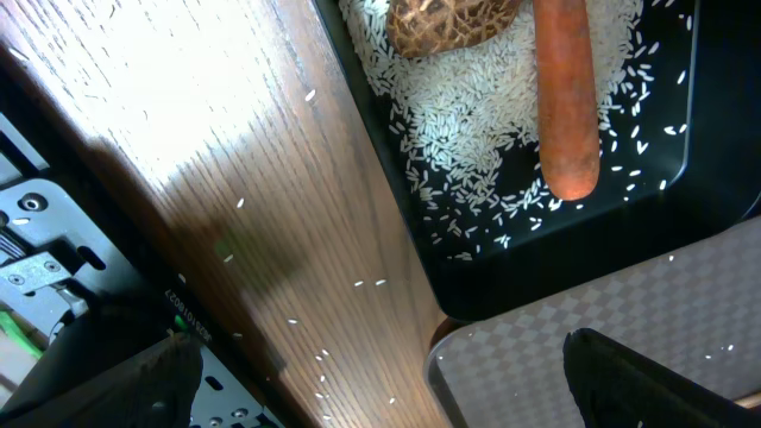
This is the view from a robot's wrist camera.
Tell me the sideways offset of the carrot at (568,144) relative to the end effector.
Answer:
9.2 centimeters right
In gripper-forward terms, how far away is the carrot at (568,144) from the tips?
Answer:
approximately 11.4 centimeters
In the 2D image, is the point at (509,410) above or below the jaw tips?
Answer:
below
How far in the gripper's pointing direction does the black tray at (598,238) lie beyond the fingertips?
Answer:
approximately 14.2 centimeters
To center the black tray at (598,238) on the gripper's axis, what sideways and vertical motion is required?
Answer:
13.7 centimeters right; 4.9 centimeters down
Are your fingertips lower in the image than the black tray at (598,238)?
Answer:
yes
